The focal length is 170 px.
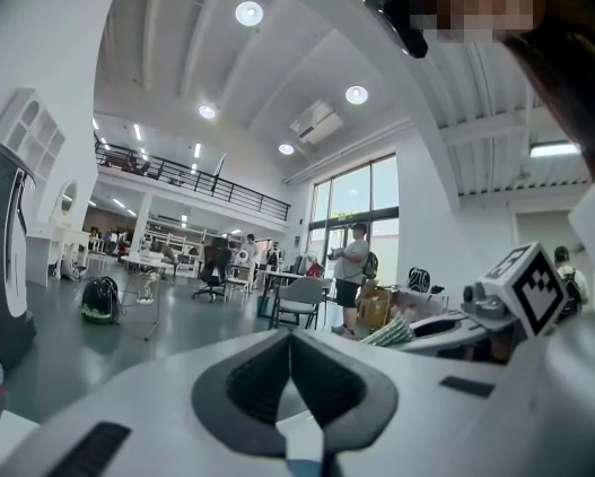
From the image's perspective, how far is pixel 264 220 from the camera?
21.091 feet

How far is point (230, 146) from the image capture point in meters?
5.723

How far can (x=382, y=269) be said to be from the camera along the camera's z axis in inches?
153.78

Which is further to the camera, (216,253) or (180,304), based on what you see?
(216,253)

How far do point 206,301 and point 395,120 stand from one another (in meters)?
5.955

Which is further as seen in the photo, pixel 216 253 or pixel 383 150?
pixel 383 150

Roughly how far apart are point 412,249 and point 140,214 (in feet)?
22.927

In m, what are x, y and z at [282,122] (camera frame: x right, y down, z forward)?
(-0.455, -3.873, 5.071)

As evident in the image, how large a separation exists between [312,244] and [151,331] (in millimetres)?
5373

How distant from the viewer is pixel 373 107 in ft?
12.647

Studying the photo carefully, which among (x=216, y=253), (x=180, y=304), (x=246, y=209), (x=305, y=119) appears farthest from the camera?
(x=246, y=209)

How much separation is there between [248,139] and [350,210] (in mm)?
4677

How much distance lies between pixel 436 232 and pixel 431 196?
78.7 centimetres

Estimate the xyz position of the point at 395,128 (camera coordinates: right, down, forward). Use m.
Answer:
(2.495, -2.795, 3.592)

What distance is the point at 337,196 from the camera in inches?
225.24

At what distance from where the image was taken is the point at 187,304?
2.216 meters

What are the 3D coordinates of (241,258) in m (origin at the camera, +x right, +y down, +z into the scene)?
(-1.413, 0.492, 4.100)

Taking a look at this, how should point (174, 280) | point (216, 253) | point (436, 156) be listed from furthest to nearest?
point (174, 280)
point (216, 253)
point (436, 156)

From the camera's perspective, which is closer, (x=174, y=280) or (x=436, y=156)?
(x=436, y=156)

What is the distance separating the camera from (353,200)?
16.736 ft

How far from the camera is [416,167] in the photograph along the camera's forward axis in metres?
3.397

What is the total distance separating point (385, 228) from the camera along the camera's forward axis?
4.111 metres

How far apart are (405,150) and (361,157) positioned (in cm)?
131.7
